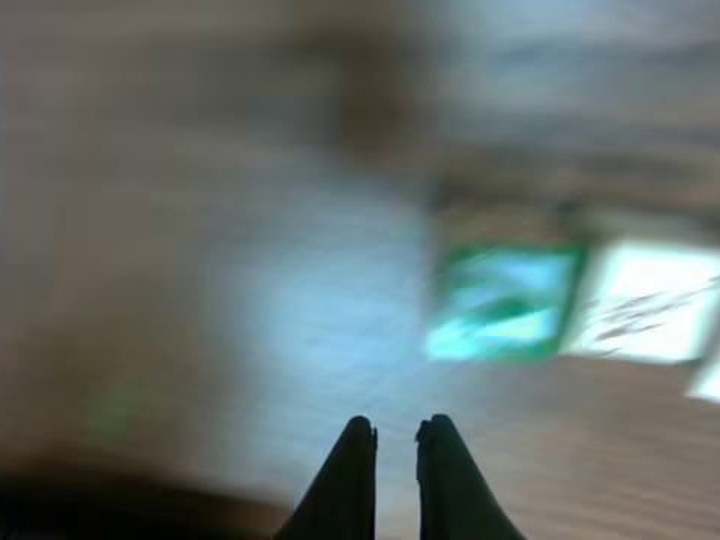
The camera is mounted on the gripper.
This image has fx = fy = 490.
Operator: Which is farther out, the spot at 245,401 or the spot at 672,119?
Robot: spot at 245,401
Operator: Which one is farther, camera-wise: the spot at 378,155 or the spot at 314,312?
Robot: spot at 314,312
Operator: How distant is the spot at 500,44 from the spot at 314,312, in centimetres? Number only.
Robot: 9.0
